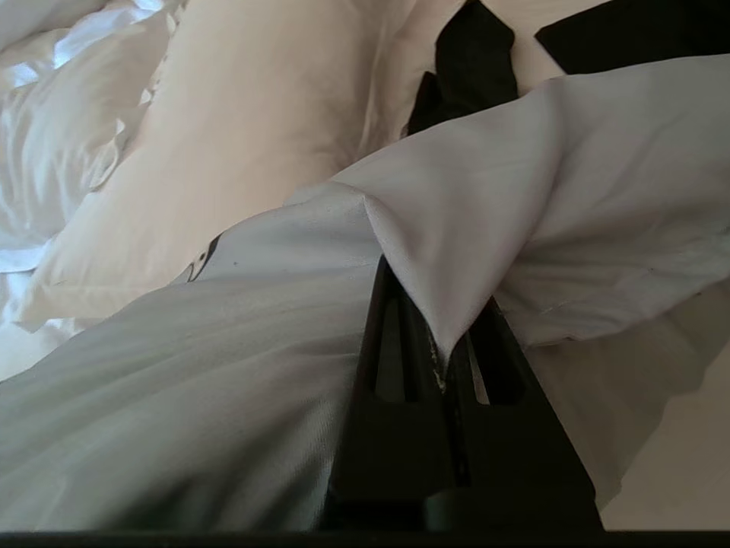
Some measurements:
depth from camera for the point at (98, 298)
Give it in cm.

Its depth is about 68.6 cm.

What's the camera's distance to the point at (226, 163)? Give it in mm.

Maybe 639 mm.

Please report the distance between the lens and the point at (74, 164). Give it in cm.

Somewhere near 74.7 cm.

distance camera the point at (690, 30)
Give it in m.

Maybe 0.677 m.

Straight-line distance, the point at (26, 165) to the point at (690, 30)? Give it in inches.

Roughly 40.5 in in a straight line.

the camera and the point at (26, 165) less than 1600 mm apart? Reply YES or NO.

YES.

